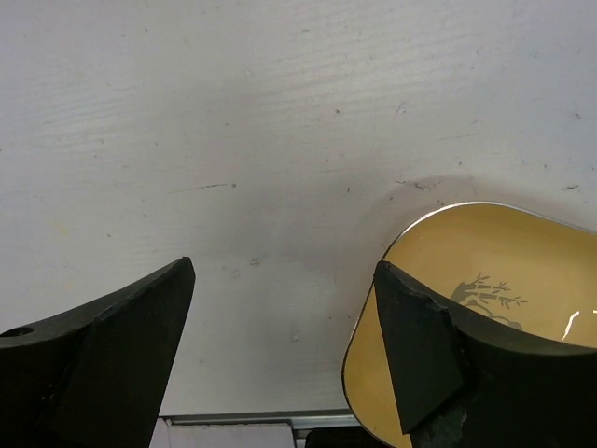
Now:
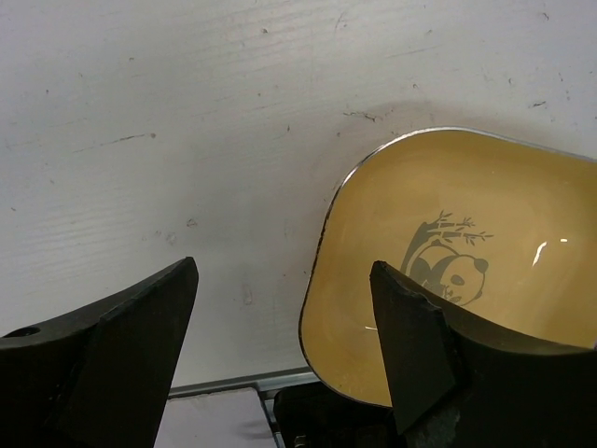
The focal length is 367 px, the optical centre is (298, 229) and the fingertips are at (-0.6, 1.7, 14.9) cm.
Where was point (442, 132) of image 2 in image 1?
[483, 205]
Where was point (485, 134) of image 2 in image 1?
[521, 210]
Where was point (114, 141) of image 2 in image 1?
[201, 187]
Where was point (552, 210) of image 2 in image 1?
[584, 282]
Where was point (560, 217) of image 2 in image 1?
[591, 290]
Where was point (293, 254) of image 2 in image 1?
[340, 299]
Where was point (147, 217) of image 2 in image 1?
[217, 253]
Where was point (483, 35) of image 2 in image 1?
[522, 127]
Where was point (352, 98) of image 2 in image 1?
[405, 169]
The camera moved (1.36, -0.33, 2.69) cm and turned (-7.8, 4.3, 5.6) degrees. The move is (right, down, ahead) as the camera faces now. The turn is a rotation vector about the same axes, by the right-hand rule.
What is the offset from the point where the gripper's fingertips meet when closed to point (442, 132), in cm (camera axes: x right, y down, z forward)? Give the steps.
Match in image 1: (483, 205)
Lens distortion: small
Without the rotation = (483, 205) rotated by (7.8, -4.3, -5.6) degrees = (448, 139)
Parallax in y = 139 - 132 = 7 px, too small to triangulate
Depth by eye ≈ 16.3 cm
Right of the camera = (x - centre x) × depth / focal length = (442 - 298) × 16.3 / 367 = 6.4 cm
Down from the camera = (y - centre y) × depth / focal length = (132 - 229) × 16.3 / 367 = -4.3 cm
Offset = (right, down, depth) - fingertips = (6.4, -4.3, 16.3) - (-0.6, 1.7, 14.9) = (7.0, -6.0, 1.4) cm
Is that point where the fingertips would close? no
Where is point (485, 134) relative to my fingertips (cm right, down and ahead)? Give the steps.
Match in image 1: (521, 210)
Lens distortion: small
Without the rotation = (521, 210) rotated by (7.8, -4.3, -5.6) degrees = (484, 141)
Parallax in y = 141 - 134 = 7 px, too small to triangulate
Depth by eye ≈ 16.1 cm
Right of the camera = (x - centre x) × depth / focal length = (485 - 298) × 16.1 / 367 = 8.2 cm
Down from the camera = (y - centre y) × depth / focal length = (134 - 229) × 16.1 / 367 = -4.2 cm
Offset = (right, down, depth) - fingertips = (8.2, -4.2, 16.1) - (-0.6, 1.7, 14.9) = (8.8, -5.9, 1.2) cm
Is that point where the fingertips would close? no
